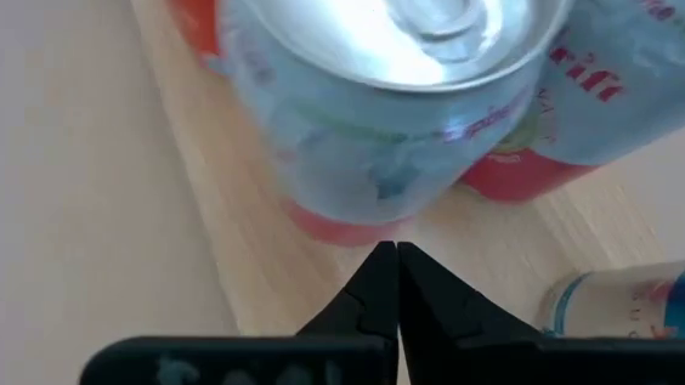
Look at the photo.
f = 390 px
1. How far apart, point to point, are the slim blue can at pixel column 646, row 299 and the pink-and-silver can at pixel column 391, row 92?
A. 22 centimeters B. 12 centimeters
B
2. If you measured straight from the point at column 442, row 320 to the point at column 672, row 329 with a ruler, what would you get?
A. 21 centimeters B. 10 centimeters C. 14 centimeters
B
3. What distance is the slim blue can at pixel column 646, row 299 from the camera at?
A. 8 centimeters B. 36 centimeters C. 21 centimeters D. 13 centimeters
D
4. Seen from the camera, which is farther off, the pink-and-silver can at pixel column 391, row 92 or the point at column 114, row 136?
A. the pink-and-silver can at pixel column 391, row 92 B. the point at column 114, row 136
B
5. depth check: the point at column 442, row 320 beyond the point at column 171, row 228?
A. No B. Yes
A
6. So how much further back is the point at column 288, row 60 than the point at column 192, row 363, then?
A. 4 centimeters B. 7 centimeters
A
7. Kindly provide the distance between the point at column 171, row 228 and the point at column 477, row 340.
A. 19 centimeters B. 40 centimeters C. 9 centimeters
A
